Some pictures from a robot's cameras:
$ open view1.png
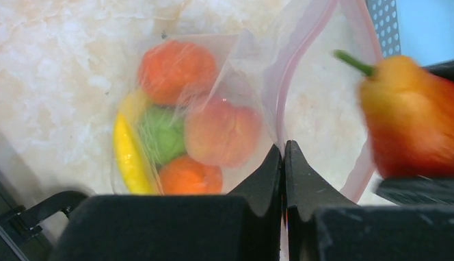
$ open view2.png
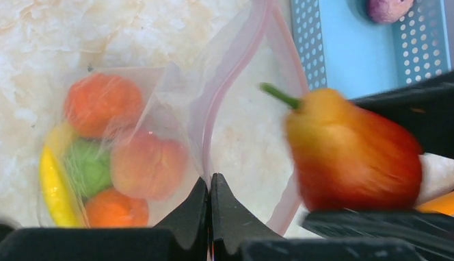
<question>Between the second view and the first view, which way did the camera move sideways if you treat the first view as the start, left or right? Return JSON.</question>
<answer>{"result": "right"}</answer>
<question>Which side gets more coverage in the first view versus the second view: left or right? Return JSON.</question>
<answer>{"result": "left"}</answer>
